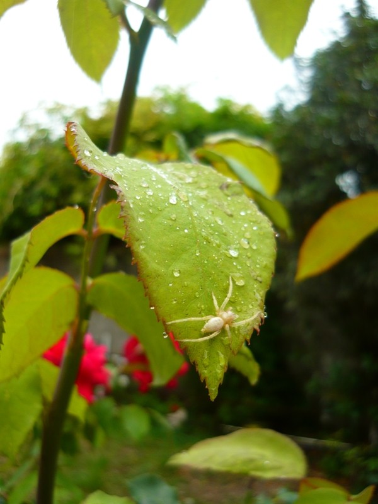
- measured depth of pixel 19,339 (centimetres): 18.8
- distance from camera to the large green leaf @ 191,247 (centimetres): 13.4
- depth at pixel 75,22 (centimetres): 18.4
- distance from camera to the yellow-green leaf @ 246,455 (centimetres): 21.6
